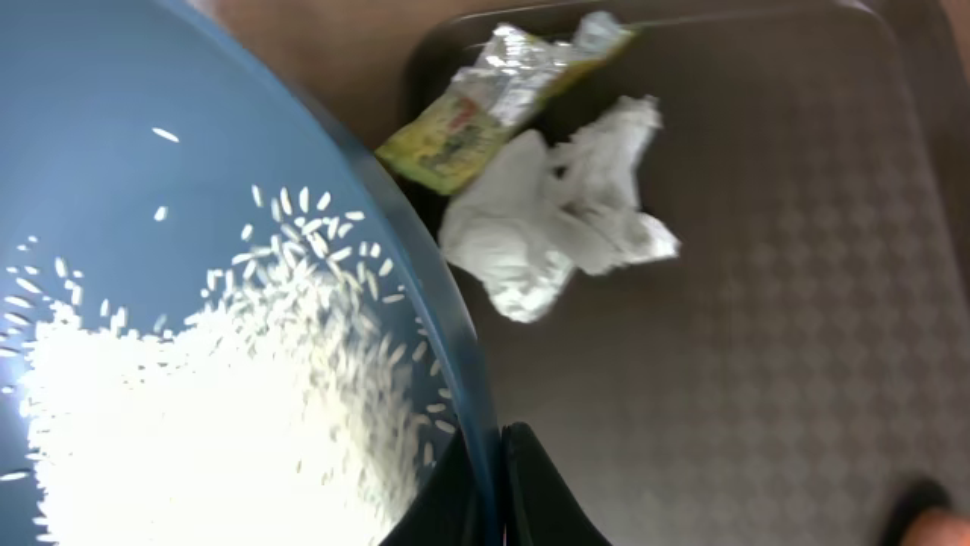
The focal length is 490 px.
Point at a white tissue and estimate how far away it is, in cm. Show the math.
Pixel: (534, 225)
Endpoints: (527, 131), (592, 273)
Apparent size = √((592 − 527)² + (273 − 131)²) = 156 px
True size ≈ 8.1 cm
Distance = focal length × true size ÷ apparent size = 490 × 8.1 ÷ 156 = 25.4 cm
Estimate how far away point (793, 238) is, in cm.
25.5
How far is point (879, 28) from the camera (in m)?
0.272
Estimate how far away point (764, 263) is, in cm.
25.5
